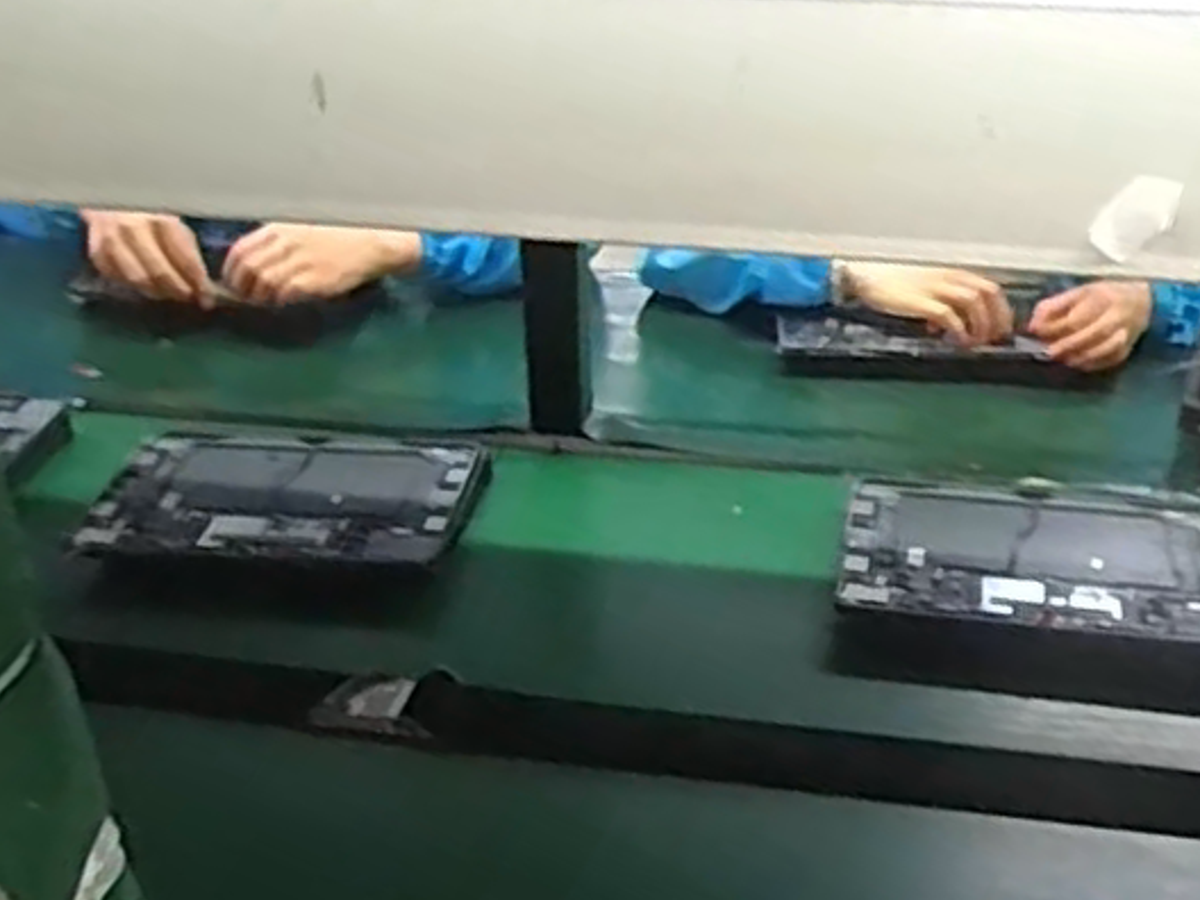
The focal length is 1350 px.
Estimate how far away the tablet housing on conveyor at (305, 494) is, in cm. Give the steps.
Opposite edges: (98, 494), (474, 510)
Physical size ≈ 26.1 cm
Size in pixels = √((474 - 98)² + (510 - 494)²) = 376 px
Distance = focal length × physical size / size in pixels = 1350 × 26.1 / 376 = 93.7 cm
